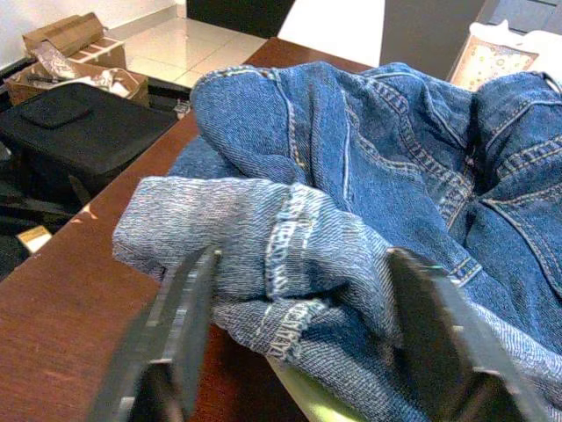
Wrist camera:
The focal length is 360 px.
How far off is the spot at column 305, row 133 from whoever took this picture? Answer: 16.4 centimetres.
How far off is the spot at column 493, row 360 from whoever took this picture? Answer: 6.7 centimetres.
How far off is the spot at column 116, row 356 from whoever took this picture? Answer: 6.7 centimetres.
How far off is the spot at column 275, row 153 from whoever took this picture? Answer: 15.3 centimetres.
How far off is the spot at column 27, row 309 from whoever took this picture? Answer: 18.2 centimetres.
How far off is the spot at column 20, row 77 from whoever took this picture? Answer: 102.4 centimetres.
What's the distance to the spot at column 481, row 296 from the camera position? Answer: 14.6 centimetres.
